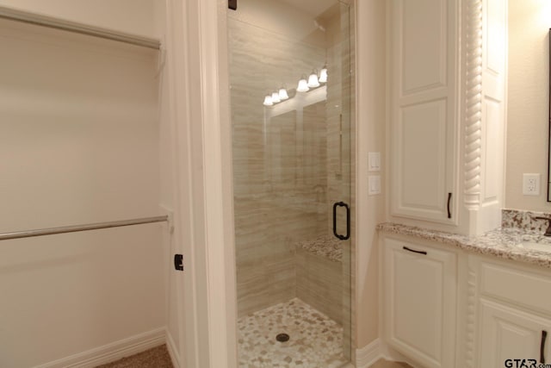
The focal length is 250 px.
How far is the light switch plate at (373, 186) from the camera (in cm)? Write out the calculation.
Edge pixels: (374, 175), (374, 194)
Physical size ≈ 14.3 cm
Size in the image = 194 − 175 = 19 px
Distance from the camera = focal length × physical size / size in the image = 250 × 14.3 / 19 = 188.2 cm
